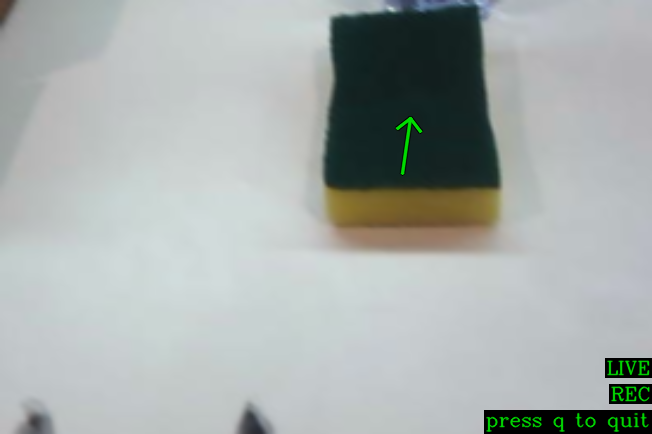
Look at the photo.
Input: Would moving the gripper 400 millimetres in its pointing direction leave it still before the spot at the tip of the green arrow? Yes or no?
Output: no
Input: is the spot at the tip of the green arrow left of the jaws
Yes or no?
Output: no
